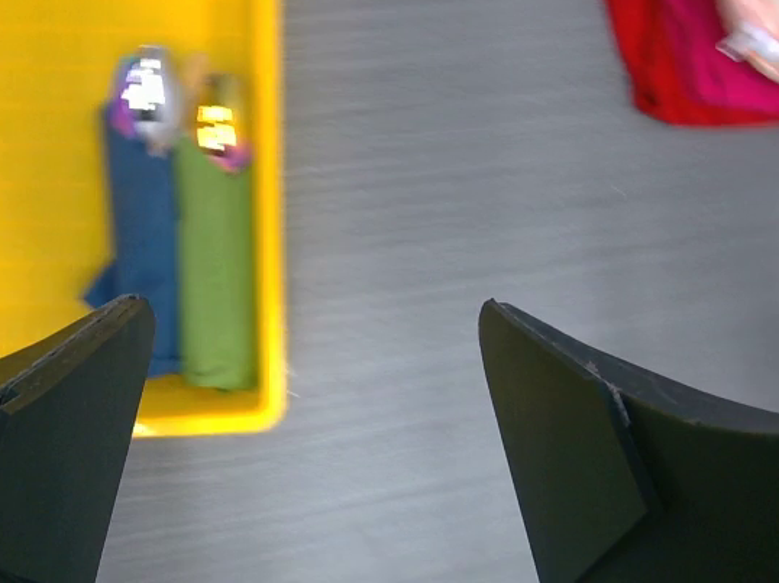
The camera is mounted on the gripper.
In this wrist-cam shot, is the yellow bin near (9, 62) on the left or the right side of the fingers? Answer in a sentence.
=> I'd say left.
Is the napkin near (142, 236) positioned less than 20 inches from the arm's fingertips? Reply YES or NO.
=> YES
What distance along the pointing axis separates the jaws from the yellow bin near (9, 62)? Tell me briefly.
=> 10.4 inches in the pointing direction.
how far is the utensils near (151, 84) off the gripper centerline, left or right? Answer in a sentence.
=> That's 4.5 inches to the left.
How far ahead of the fingertips is the utensils near (151, 84), measured along the gripper's pointing direction? Tell me briefly.
=> 9.7 inches.
